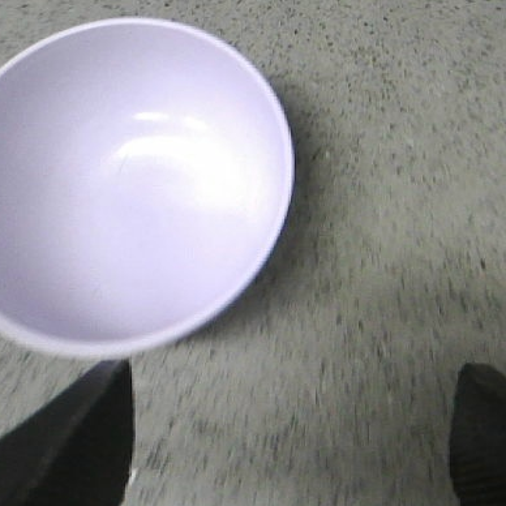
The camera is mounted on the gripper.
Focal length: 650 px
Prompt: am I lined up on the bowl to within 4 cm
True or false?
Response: false

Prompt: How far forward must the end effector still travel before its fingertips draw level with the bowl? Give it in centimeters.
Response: 18.5 cm forward.

